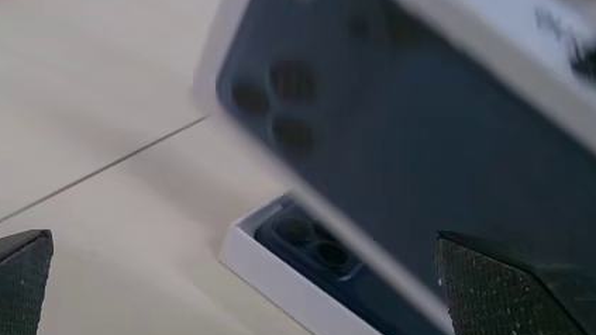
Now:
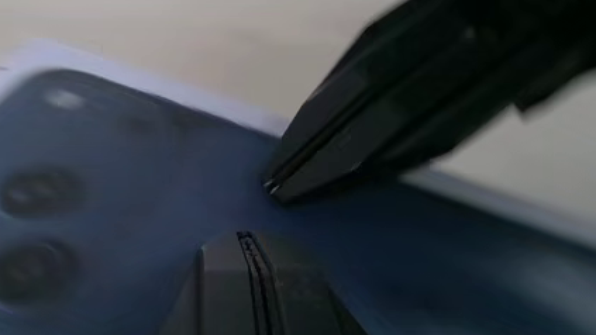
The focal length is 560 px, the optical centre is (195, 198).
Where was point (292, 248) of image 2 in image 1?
on the gripper
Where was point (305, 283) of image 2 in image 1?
on the gripper
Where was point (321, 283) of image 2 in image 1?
on the gripper
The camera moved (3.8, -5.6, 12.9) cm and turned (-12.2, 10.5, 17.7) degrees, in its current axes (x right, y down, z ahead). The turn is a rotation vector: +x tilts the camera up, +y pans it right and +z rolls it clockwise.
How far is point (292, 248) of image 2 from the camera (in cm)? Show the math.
Same point in image 1: it moves with the camera, so can't triangulate
Depth ≈ 8.5 cm
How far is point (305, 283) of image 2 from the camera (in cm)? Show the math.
Same point in image 1: it moves with the camera, so can't triangulate
Depth ≈ 7.5 cm
